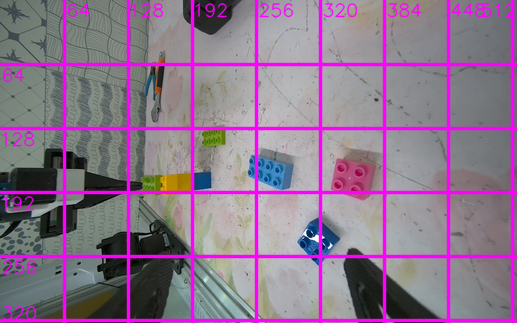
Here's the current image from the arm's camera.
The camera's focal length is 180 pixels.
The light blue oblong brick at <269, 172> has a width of 3.2 centimetres.
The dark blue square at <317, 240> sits 19.9 centimetres from the camera.
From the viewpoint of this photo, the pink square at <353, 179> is 17.5 centimetres away.
